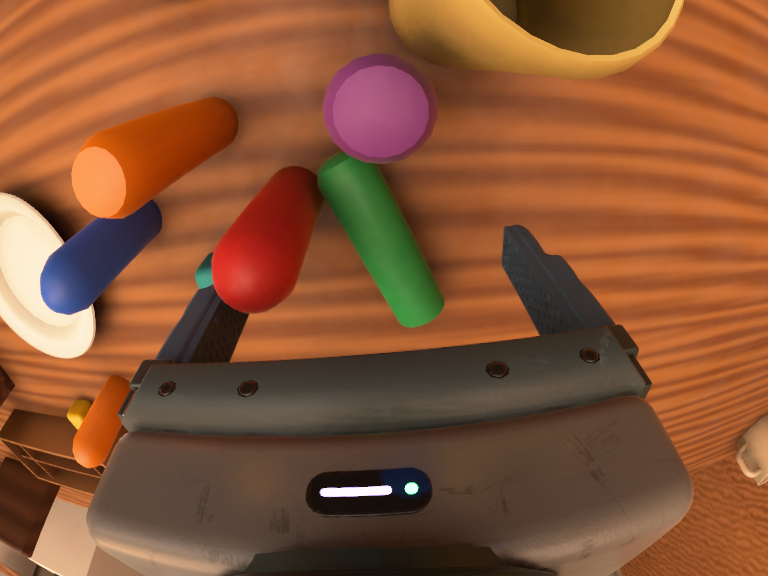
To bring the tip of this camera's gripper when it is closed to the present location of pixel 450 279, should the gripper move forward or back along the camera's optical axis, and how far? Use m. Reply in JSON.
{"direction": "forward", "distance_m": 0.048}

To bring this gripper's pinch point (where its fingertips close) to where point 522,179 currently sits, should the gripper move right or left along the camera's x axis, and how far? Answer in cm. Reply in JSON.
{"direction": "right", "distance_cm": 7.4}

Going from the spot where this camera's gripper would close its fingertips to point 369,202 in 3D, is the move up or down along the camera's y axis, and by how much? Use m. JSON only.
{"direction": "up", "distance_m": 0.023}

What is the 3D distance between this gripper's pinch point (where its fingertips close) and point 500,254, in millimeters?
79

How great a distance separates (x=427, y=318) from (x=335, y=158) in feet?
0.298

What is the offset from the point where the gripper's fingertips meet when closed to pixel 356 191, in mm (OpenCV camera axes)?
(-9, -27, -10)

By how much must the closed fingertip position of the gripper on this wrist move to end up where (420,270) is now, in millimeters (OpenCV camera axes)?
(20, 5, 17)

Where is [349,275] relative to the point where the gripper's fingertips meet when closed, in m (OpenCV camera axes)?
(-0.016, 0.007, 0.045)

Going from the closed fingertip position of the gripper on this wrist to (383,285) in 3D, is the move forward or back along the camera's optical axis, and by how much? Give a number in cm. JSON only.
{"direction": "forward", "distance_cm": 1.9}

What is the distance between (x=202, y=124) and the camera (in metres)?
0.124

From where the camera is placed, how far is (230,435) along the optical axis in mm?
65

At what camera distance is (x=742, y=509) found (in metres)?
0.419

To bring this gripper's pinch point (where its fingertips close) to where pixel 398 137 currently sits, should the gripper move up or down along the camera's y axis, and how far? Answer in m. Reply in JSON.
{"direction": "up", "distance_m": 0.020}

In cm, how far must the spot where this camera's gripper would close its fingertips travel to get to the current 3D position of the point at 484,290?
8.2

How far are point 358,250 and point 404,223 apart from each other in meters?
0.025

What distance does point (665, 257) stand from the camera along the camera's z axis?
205 mm

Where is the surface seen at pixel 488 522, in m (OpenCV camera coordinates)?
(0.015, 0.033, 0.045)

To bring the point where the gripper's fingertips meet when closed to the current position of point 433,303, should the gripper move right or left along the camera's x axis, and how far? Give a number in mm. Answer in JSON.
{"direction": "right", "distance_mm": 28}

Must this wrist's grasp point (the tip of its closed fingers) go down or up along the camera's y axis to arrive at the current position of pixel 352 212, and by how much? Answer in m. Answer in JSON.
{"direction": "up", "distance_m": 0.019}
